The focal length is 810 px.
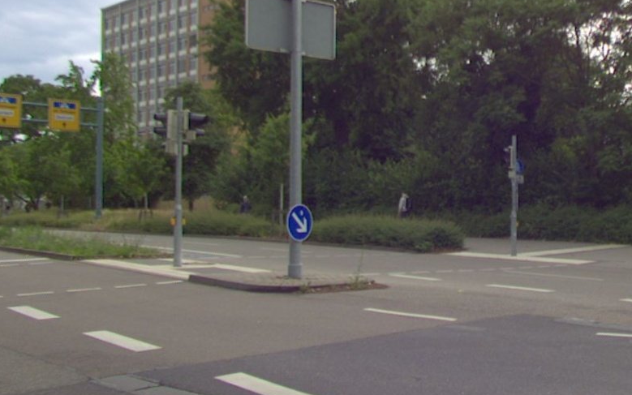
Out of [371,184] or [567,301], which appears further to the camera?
[371,184]

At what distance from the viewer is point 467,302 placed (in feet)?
36.4

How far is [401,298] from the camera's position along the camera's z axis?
1187 centimetres

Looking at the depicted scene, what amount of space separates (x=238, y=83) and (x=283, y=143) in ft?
44.0

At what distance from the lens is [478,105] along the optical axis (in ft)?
106

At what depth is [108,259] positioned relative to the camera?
19.9m

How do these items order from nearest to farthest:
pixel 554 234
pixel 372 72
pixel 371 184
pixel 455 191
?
1. pixel 554 234
2. pixel 455 191
3. pixel 371 184
4. pixel 372 72

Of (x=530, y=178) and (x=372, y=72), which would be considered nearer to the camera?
(x=530, y=178)

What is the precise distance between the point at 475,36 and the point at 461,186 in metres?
7.19

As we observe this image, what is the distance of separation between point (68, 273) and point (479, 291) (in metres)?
8.38

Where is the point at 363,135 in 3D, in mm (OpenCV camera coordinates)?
(3439, -4119, 55750)

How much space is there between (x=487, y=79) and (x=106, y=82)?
55.7 m

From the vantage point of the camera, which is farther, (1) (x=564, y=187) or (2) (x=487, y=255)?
(1) (x=564, y=187)

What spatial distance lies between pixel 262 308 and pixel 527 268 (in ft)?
36.4

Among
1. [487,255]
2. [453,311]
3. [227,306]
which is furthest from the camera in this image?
[487,255]

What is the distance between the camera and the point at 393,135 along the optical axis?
55.2m

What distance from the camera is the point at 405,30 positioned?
131 ft

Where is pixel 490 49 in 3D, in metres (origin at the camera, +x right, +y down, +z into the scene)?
(6.84, -5.66, 30.89)

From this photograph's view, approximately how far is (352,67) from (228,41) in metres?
8.11

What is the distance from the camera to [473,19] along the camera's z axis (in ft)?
109

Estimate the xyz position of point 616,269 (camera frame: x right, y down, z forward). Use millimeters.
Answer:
(7598, 1795, 19535)

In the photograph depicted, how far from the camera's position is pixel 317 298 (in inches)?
476

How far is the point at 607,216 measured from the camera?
27.1m
